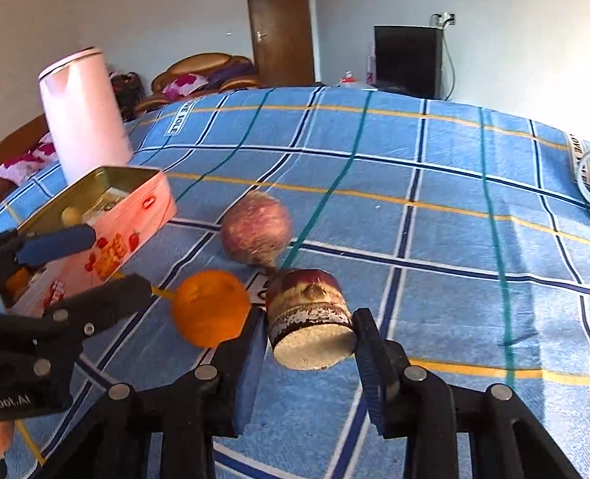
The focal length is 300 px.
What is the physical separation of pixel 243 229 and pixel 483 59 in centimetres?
151.5

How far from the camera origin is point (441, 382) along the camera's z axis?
6.5 centimetres

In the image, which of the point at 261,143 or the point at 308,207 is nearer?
the point at 308,207

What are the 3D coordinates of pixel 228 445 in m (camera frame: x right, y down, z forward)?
(-0.033, 0.100, 0.116)

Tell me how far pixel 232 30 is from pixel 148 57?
4.064 feet

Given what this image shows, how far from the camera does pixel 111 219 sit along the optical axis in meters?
0.211

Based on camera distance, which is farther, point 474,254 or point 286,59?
point 286,59

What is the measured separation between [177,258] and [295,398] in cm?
14.7

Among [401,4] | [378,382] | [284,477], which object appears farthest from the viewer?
[401,4]

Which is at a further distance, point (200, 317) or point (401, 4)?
point (401, 4)

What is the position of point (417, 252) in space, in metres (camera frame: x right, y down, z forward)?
(0.089, 0.010, 0.204)

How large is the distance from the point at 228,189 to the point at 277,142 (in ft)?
0.350

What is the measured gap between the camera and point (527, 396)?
0.103 meters

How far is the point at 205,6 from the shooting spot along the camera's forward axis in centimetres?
296.1

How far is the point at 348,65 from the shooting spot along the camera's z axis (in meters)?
2.787

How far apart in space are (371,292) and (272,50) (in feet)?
14.485

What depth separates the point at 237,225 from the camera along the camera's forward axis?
0.187m

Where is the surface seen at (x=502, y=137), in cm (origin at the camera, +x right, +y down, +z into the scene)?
(25.4, -12.7, 28.3)

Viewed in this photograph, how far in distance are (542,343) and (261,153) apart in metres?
0.351

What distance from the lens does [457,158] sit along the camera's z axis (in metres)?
0.294

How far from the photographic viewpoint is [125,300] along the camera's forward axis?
4.50 inches

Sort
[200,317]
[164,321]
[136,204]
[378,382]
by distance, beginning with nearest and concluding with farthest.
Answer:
[378,382] → [200,317] → [164,321] → [136,204]

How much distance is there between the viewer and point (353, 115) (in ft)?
1.161
